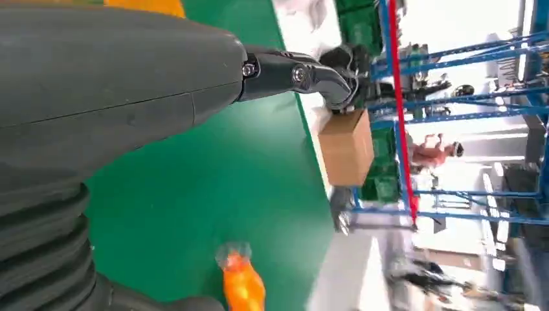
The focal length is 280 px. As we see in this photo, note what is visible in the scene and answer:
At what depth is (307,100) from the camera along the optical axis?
0.84 metres

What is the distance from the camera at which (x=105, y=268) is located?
33.9 centimetres

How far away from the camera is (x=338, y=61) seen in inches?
37.83
